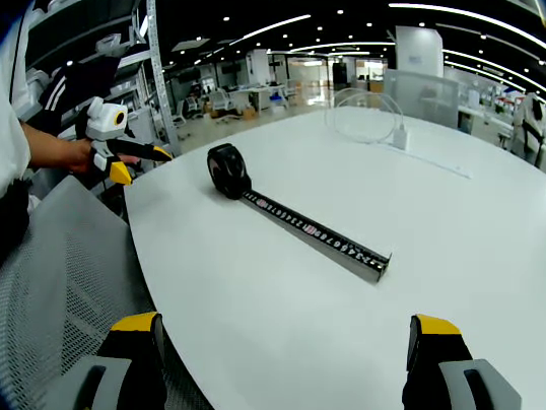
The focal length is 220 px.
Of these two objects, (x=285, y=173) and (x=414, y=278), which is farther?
(x=285, y=173)

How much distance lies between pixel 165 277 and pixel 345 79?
20.852 ft

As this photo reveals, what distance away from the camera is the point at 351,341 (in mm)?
142

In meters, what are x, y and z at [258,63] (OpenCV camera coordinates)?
(-0.475, -3.953, 5.061)

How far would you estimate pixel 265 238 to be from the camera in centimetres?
26.5

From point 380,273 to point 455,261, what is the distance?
0.349 ft

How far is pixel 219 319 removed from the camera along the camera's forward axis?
177 millimetres

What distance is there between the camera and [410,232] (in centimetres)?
22.9

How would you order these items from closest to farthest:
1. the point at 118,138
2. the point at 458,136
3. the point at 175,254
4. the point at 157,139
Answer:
the point at 175,254 → the point at 118,138 → the point at 458,136 → the point at 157,139

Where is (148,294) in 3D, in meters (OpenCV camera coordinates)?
(-0.191, 0.134, 0.267)

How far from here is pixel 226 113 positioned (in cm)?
485.4

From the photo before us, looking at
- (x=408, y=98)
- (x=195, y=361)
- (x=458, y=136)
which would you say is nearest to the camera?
(x=195, y=361)

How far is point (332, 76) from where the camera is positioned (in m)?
5.065

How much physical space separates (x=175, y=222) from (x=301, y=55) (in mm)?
6520

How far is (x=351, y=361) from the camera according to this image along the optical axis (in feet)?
0.416

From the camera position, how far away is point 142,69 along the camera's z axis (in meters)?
1.094

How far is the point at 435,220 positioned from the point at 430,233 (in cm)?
3.3

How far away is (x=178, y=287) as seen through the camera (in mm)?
218

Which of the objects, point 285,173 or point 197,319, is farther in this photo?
point 285,173

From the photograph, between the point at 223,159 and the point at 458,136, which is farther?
the point at 458,136

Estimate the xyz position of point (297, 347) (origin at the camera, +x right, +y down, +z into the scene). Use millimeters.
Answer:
(18, 116, 146)

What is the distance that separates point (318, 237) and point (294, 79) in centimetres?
604.2

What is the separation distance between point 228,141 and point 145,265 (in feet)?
1.693
